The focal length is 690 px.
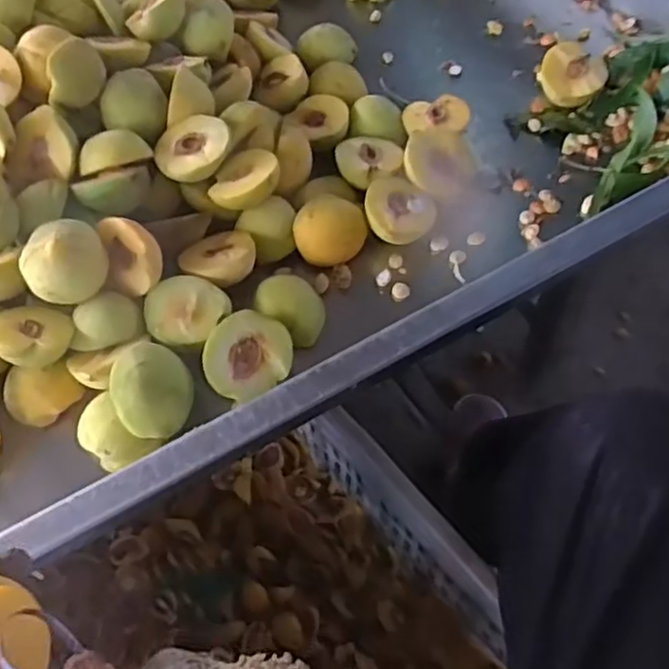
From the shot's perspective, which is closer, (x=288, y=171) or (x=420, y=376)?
(x=288, y=171)

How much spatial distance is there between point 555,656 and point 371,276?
1.014ft

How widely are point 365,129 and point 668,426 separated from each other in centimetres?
38.2

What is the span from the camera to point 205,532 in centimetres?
75.3

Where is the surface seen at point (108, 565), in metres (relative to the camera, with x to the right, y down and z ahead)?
(-0.236, 0.241, 0.722)

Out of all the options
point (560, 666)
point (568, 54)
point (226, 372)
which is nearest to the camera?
point (560, 666)

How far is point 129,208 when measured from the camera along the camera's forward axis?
0.567 metres

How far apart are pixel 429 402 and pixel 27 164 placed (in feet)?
2.250

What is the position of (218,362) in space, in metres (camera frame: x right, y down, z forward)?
(-0.085, 0.020, 0.505)

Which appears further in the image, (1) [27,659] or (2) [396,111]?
(2) [396,111]

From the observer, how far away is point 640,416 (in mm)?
402

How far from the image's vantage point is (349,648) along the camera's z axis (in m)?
0.693

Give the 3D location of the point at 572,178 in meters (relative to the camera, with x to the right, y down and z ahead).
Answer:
(0.211, -0.138, 0.614)

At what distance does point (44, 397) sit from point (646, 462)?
0.408 m

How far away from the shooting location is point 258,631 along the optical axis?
28.90 inches

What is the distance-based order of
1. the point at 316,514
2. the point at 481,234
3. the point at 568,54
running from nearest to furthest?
the point at 481,234 → the point at 568,54 → the point at 316,514

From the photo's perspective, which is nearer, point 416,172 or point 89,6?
point 416,172

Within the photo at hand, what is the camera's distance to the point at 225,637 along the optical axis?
733 millimetres

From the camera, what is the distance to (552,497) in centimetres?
44.0

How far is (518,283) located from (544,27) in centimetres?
39.2

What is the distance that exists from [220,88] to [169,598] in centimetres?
52.2

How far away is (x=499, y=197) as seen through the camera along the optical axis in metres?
0.607

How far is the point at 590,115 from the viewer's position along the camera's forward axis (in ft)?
2.122
